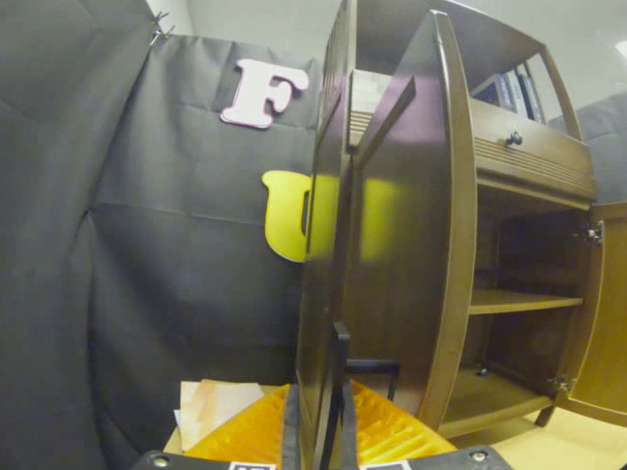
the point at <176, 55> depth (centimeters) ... 33.0
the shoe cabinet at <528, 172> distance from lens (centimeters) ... 16.4
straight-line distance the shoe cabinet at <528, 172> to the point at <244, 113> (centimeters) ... 32.0
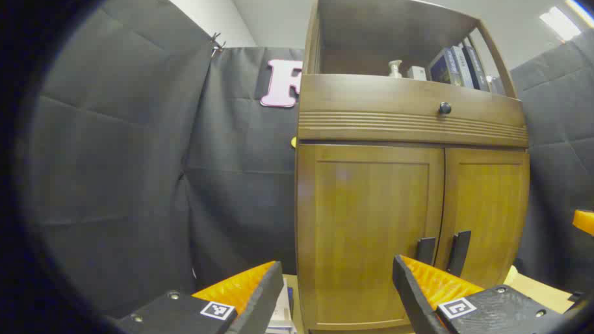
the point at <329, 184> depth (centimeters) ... 32.2
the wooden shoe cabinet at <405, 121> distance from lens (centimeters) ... 29.7
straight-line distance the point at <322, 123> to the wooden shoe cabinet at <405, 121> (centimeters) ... 13.7
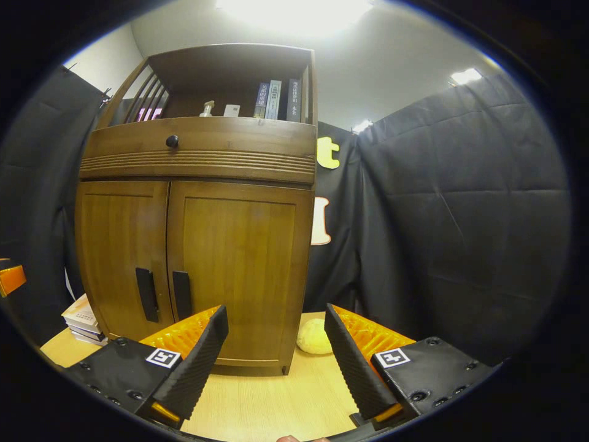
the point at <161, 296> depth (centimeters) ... 30.1
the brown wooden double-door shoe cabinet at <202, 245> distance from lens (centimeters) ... 32.2
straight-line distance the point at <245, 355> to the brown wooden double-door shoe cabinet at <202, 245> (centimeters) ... 32.9
